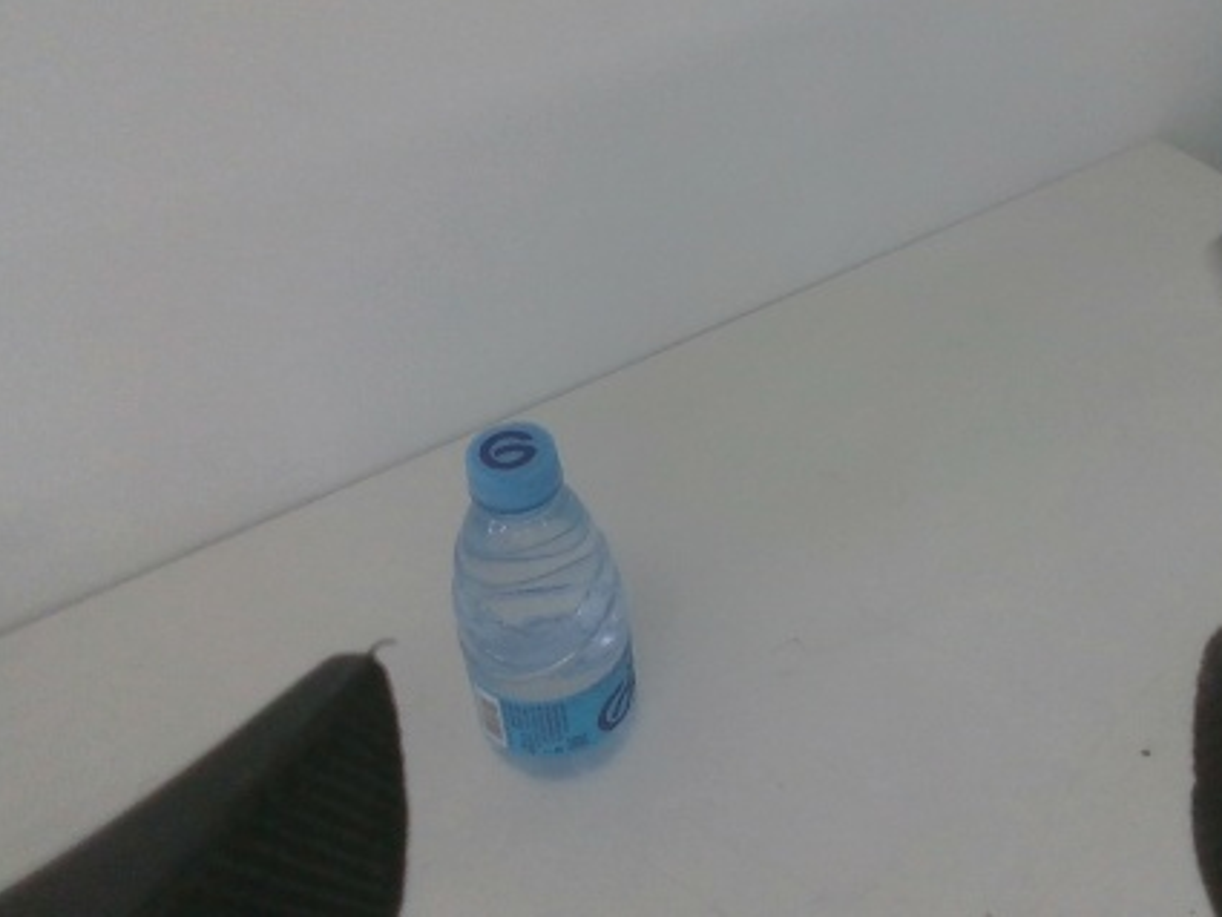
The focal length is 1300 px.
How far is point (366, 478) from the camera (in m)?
0.67
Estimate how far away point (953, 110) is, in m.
0.77
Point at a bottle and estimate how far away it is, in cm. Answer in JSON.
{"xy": [539, 596], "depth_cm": 46.5}
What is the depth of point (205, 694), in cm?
57.7
